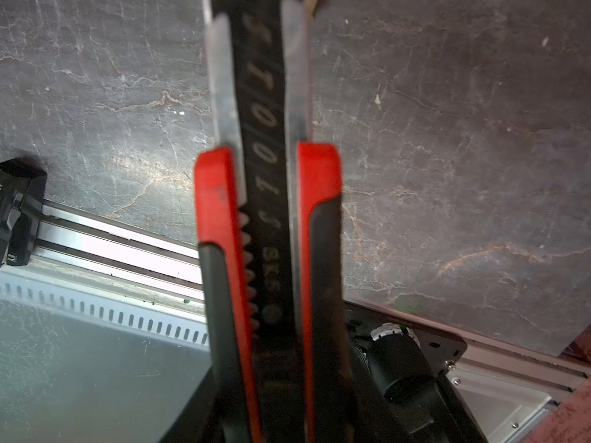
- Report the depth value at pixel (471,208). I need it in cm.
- 26.8 centimeters.
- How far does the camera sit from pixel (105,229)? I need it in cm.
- 24.3 centimeters.
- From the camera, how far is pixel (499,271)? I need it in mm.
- 303 millimeters.
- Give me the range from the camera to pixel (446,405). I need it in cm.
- 19.7 centimeters.
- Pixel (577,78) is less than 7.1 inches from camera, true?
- No.
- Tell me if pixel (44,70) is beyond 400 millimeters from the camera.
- No.
